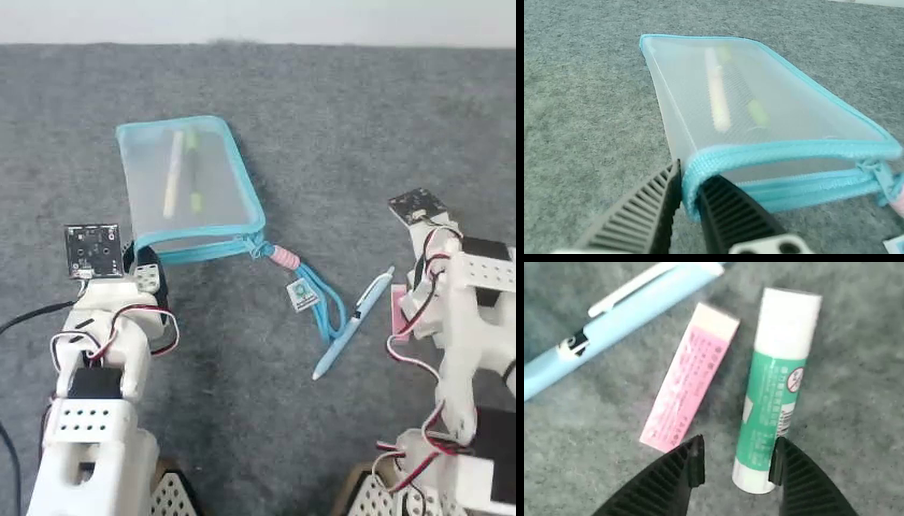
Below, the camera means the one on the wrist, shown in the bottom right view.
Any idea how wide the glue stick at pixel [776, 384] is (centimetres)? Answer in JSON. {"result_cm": 2}
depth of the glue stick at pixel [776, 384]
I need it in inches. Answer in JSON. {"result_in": 5}
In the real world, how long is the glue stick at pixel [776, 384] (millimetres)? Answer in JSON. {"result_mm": 84}
